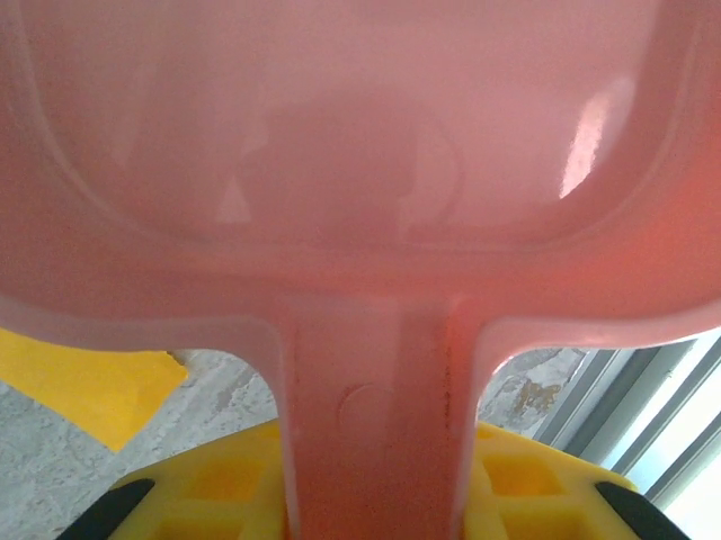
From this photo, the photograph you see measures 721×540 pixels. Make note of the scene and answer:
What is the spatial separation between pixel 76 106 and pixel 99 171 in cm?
1.2

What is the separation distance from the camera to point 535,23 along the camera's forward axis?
79 mm

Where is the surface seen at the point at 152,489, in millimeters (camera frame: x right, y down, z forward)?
(-30, 31, 62)

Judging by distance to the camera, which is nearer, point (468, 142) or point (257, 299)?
point (257, 299)

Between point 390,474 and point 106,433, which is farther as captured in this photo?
point 106,433

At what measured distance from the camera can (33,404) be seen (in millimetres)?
158

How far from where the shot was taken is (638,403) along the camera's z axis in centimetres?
19.4

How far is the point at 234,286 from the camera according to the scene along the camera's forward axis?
0.068 meters

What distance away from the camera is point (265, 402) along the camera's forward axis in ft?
0.547

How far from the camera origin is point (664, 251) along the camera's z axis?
7.3 centimetres

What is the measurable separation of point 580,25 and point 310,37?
0.162 ft

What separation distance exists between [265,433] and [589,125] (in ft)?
0.274

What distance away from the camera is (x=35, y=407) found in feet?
0.520

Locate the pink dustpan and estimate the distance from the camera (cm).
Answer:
(361, 169), 8.5 cm

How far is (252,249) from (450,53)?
0.169 feet

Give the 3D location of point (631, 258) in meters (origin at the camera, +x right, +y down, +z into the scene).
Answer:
(0.045, -0.002, 0.075)

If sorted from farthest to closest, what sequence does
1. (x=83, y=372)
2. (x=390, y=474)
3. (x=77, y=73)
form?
(x=83, y=372)
(x=77, y=73)
(x=390, y=474)

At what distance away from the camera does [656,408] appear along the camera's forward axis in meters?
0.193
